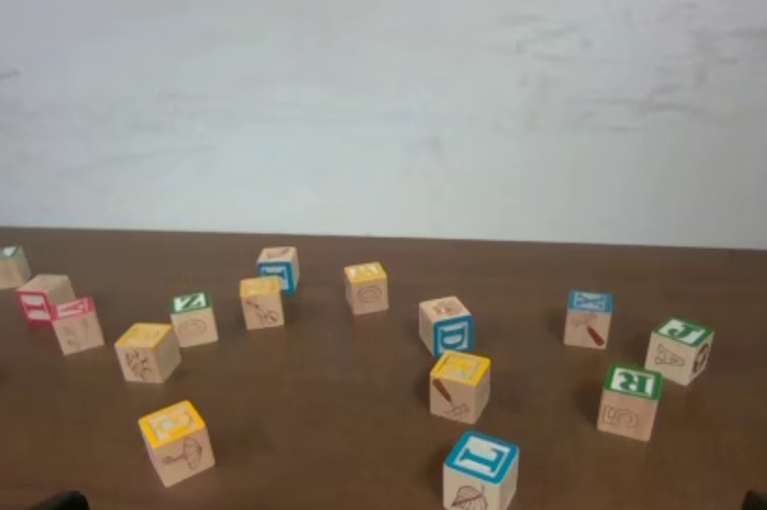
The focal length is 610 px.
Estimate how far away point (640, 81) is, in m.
0.541
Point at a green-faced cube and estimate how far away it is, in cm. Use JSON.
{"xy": [681, 339], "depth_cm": 41.1}
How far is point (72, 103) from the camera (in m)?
0.641
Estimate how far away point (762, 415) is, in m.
0.383
